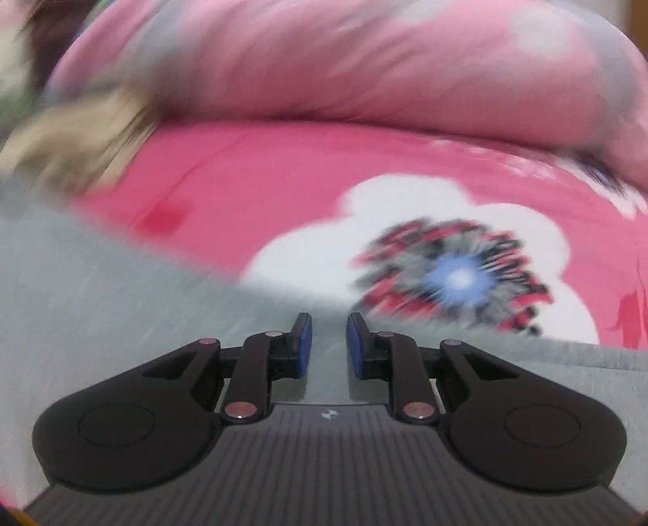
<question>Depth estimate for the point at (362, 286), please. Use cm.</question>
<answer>18.3 cm.</answer>
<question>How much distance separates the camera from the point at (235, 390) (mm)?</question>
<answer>63 mm.</answer>
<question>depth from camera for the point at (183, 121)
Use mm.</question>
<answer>394 mm.</answer>
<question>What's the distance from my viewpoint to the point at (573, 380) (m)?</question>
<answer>0.115 m.</answer>
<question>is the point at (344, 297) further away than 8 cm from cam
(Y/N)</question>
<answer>Y.</answer>
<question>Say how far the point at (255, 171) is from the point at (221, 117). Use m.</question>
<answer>0.159 m.</answer>
